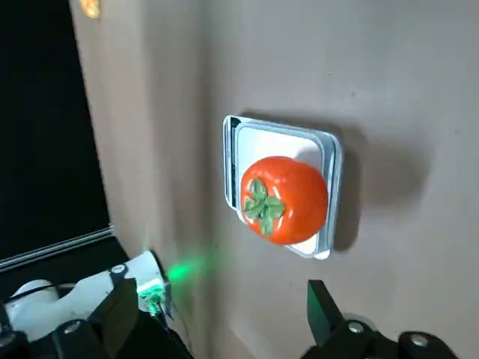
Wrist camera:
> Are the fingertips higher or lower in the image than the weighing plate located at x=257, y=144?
Lower.
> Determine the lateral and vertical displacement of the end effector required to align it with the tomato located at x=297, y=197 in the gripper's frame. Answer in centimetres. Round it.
6cm right / 3cm up.
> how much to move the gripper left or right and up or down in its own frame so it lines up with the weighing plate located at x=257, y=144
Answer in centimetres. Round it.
3cm right / 7cm up.
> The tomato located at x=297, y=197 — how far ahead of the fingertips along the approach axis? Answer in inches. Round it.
About 3in.
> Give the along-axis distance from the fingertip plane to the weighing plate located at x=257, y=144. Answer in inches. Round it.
About 8in.
